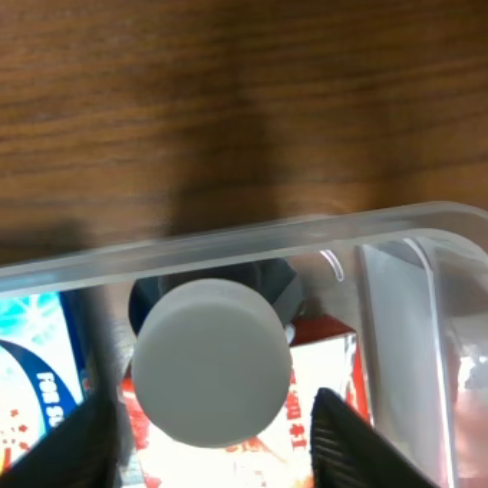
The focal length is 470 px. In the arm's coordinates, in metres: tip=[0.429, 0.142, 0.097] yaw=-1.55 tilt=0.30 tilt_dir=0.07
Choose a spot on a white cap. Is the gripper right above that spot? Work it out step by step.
White cap: at (213, 358)
Where the gripper would land: (213, 426)
Error right in the picture ≈ 0.000 m
Error up in the picture ≈ 0.016 m
Picture right, in the arm's axes = (cos(yaw), sin(yaw)) = (cos(-1.55), sin(-1.55)) = (0.021, -1.000)
Picture up, in the arm's axes = (-sin(yaw), cos(yaw)) = (1.000, 0.021)
Move = error right * picture right + error up * picture up = 0.000 * (0.021, -1.000) + 0.016 * (1.000, 0.021) = (0.016, 0.000) m
Target = tip + move = (0.429, 0.142) + (0.016, 0.000) = (0.445, 0.142) m
Distance to move = sqrt(0.016^2 + 0.000^2) = 0.016 m
Lined up (within 0.02 m)? 0.016 < 0.02, so yes
